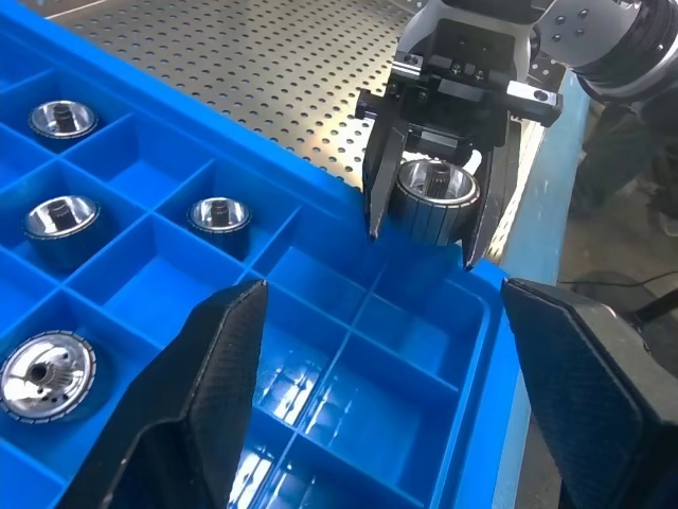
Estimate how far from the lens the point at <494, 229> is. 17.6 centimeters.
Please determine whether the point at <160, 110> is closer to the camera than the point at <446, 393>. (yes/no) No.
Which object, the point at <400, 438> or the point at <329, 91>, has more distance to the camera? The point at <329, 91>.
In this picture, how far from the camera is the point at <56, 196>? 21.1 centimeters.
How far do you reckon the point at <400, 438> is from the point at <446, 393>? 3.1 centimeters.
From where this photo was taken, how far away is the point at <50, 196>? 20.8 centimeters.
